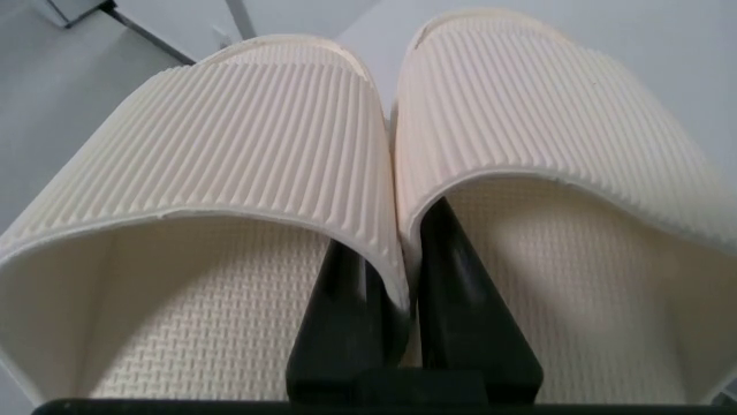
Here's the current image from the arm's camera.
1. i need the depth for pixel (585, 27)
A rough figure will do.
0.32m
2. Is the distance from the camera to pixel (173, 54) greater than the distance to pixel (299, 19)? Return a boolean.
true
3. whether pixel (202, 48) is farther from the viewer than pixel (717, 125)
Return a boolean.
true
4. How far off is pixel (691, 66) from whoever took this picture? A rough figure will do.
0.28m
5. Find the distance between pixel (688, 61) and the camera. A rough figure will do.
0.29m
